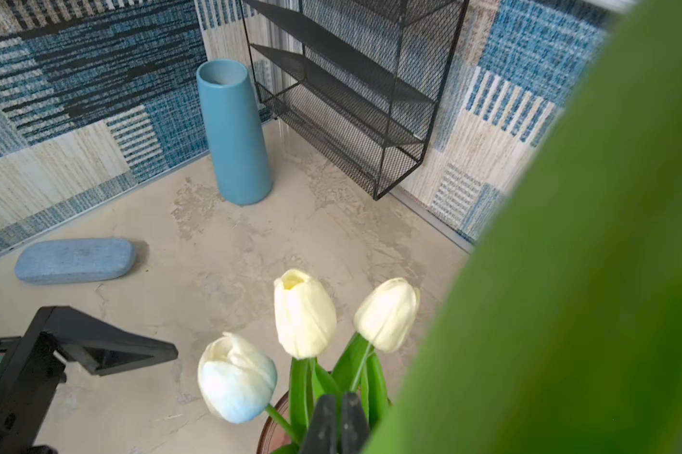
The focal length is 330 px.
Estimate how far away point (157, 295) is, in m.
0.492
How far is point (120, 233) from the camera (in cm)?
55.3
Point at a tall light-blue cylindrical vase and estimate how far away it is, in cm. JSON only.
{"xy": [225, 87], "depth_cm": 44.3}
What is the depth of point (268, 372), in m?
0.172
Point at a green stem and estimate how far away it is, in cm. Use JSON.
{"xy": [289, 432], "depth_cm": 20.8}
